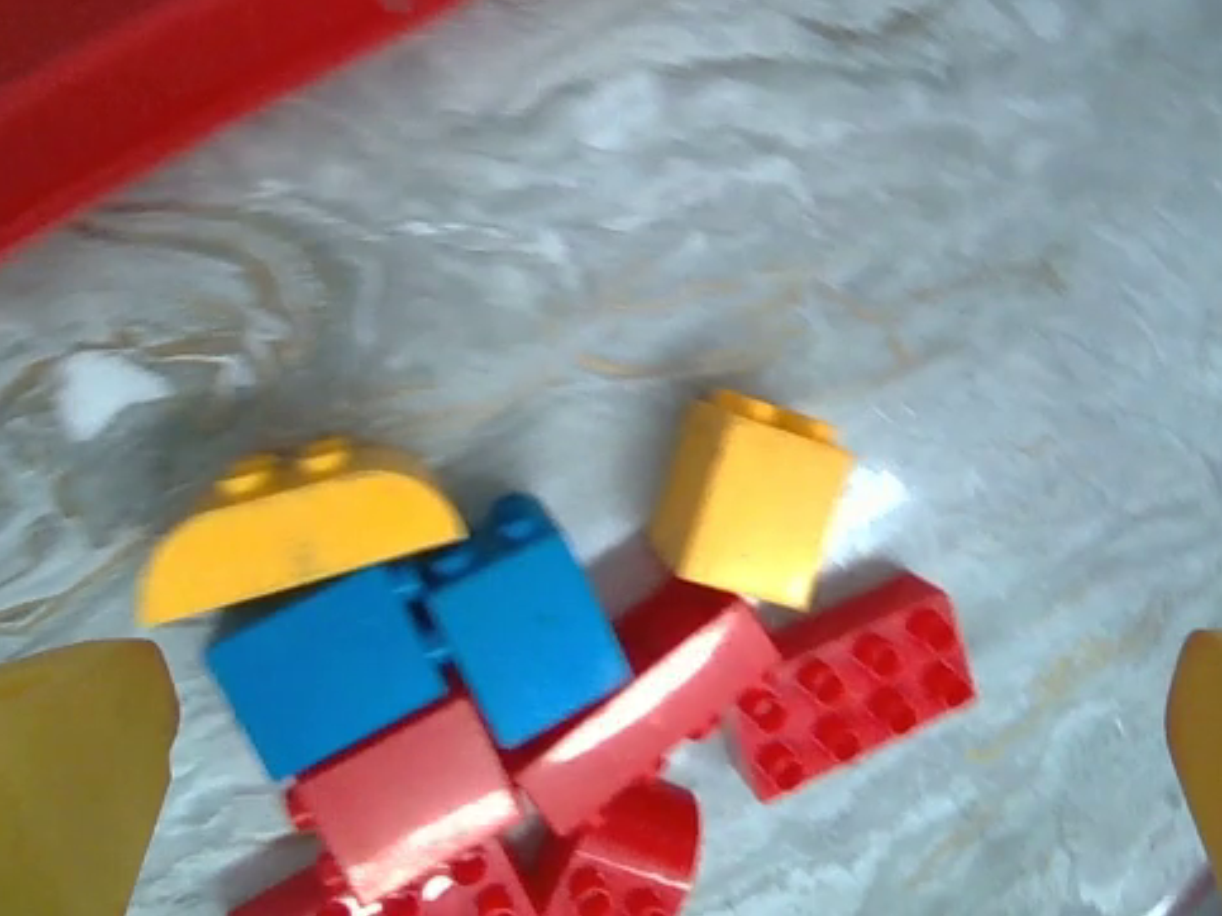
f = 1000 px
Give your best guess for how wide the blue brick seen at x=514, y=608 is. ~0.032 m
what length is the orange-yellow brick seen at x=277, y=527 ~0.055 m
Planning a pinch grasp: is the yellow brick seen at x=760, y=471 narrower than the 0.076 m finger gap? (yes/no) yes
For a 0.04 m opening, is the orange-yellow brick seen at x=277, y=527 narrow enough? (yes/no) yes
